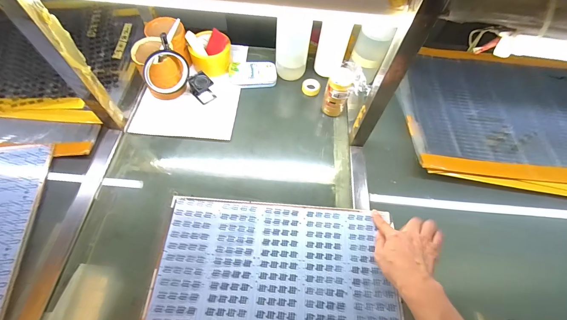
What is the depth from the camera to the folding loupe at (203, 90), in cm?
58.2
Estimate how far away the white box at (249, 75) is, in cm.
62.4
